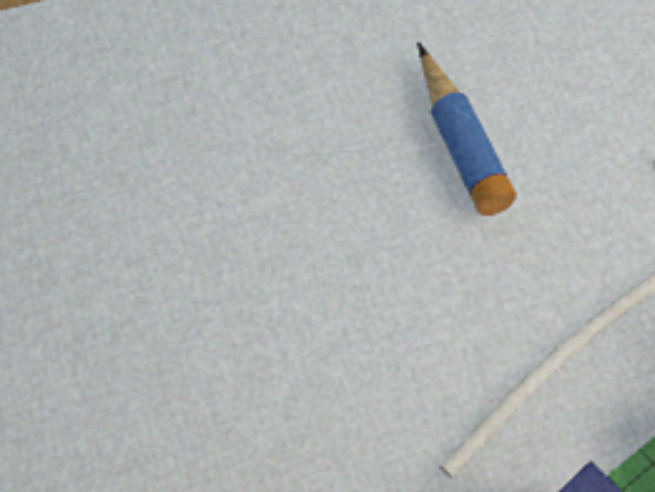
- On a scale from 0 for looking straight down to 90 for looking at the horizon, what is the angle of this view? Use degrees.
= 31
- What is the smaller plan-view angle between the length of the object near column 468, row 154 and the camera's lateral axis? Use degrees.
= 73
